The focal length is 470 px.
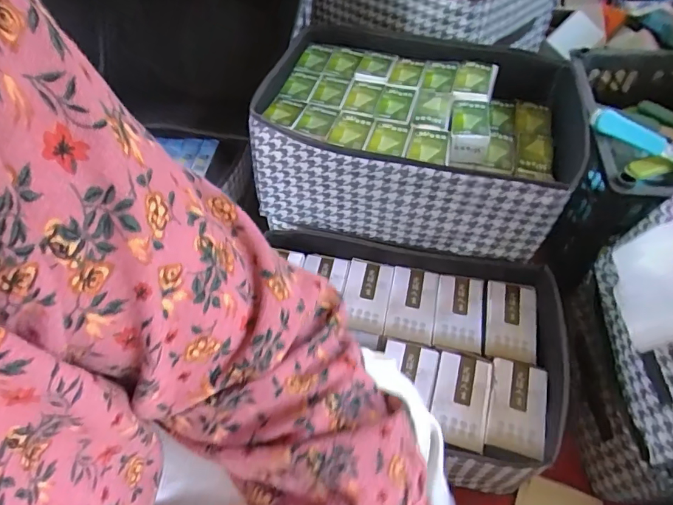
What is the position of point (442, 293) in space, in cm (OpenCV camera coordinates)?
(15.8, 6.1, 69.5)

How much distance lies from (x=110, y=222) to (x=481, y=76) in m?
0.687

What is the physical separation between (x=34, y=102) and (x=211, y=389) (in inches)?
5.20

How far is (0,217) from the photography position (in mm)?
114

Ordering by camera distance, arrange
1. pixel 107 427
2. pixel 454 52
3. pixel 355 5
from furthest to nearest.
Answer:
pixel 355 5 → pixel 454 52 → pixel 107 427

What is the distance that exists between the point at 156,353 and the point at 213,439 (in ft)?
0.252

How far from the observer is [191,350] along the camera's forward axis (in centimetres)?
19.6

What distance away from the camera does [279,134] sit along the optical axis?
0.598 meters

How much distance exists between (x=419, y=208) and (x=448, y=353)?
7.92 inches

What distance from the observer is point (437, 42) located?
747 millimetres

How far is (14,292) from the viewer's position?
0.126 m

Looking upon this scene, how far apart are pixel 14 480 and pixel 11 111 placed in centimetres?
12.3

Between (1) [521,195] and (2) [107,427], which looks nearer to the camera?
(2) [107,427]

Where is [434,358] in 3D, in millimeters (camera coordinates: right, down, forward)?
(134, 144, 639)

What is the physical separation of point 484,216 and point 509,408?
9.72 inches

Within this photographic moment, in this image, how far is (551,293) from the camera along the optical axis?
25.61 inches

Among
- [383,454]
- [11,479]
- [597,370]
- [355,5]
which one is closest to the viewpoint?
[11,479]

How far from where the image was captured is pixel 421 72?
74.7 centimetres

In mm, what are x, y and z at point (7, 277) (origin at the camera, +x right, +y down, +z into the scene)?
(-87, 6, 122)

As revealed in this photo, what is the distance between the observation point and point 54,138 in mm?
128

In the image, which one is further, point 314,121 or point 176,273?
point 314,121

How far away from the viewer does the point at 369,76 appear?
2.425 ft
